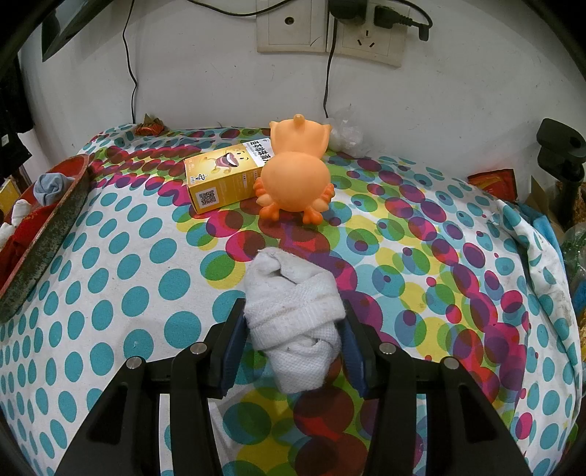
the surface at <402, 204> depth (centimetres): 18.8
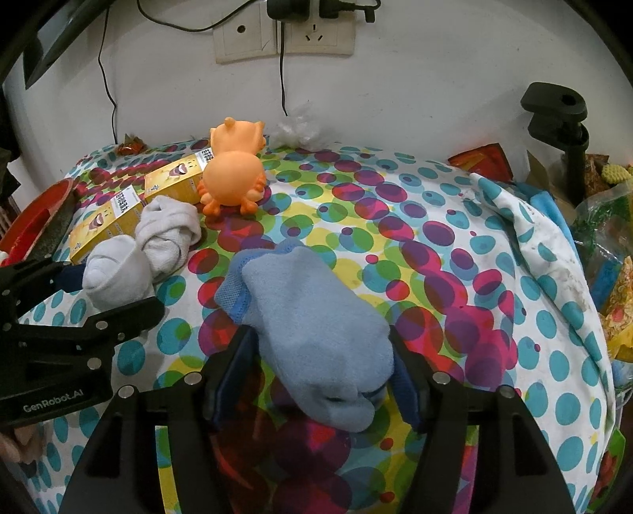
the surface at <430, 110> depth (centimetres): 21.3
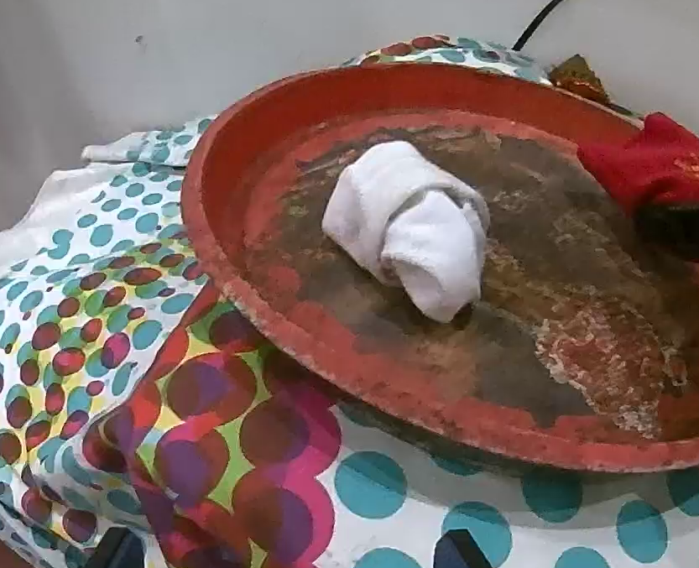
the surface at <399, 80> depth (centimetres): 36.7
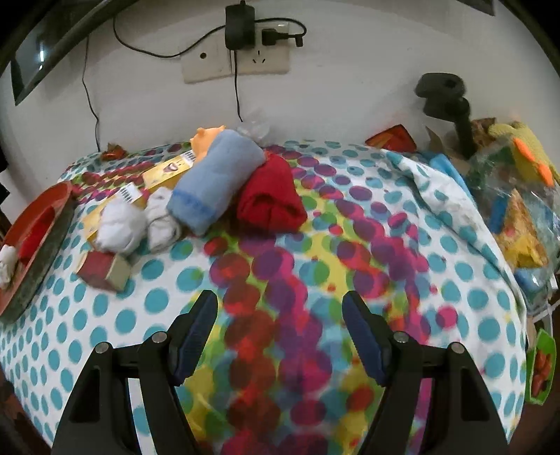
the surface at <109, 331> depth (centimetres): 13.2
